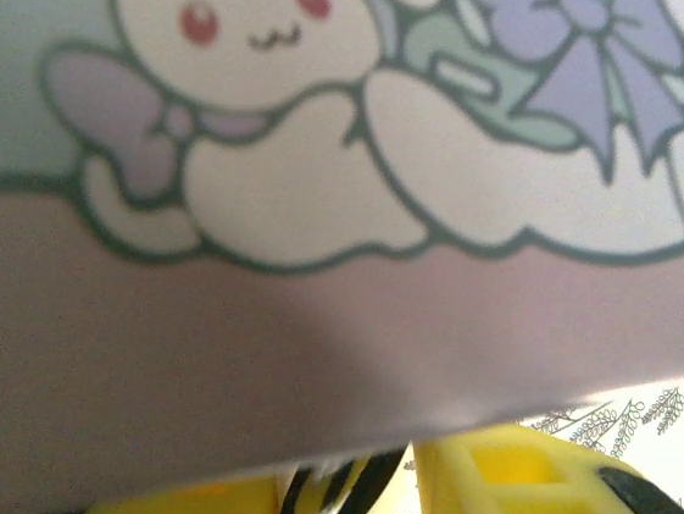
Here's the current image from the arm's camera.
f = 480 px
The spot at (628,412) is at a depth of 0.13 m.
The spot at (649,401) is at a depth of 0.13 m.
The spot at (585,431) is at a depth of 0.12 m.
